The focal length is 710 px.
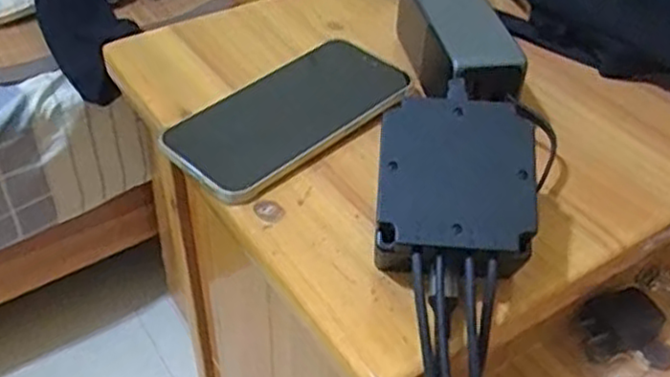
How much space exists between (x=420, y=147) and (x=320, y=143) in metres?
0.108

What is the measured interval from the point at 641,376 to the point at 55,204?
876 mm

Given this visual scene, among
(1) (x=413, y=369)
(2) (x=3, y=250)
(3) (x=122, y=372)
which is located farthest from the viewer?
(3) (x=122, y=372)

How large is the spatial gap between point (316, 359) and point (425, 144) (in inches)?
7.63

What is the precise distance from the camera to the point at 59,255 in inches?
45.13

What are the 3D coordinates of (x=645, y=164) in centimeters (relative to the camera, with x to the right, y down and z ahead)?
(19.6, -1.5, 44.8)

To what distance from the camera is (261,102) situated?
0.462 m

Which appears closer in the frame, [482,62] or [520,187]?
[520,187]

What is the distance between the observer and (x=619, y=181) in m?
0.434

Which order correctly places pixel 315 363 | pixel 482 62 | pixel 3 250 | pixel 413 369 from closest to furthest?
pixel 413 369
pixel 482 62
pixel 315 363
pixel 3 250

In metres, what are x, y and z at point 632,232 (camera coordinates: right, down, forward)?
(0.167, 0.025, 0.399)

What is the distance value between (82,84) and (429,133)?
777mm

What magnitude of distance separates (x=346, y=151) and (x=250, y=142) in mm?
60

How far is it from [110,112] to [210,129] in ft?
2.077

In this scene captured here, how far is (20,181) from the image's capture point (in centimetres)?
100.4

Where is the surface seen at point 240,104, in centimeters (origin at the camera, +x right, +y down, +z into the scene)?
(-6.1, -5.4, 46.1)

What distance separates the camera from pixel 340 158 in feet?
1.445

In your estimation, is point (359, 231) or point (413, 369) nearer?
point (413, 369)

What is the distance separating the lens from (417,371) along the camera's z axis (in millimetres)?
329

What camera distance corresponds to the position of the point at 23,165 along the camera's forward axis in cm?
99.0

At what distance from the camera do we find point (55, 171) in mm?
1032

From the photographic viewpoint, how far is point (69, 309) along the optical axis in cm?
122.0

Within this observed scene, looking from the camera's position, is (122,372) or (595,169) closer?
(595,169)
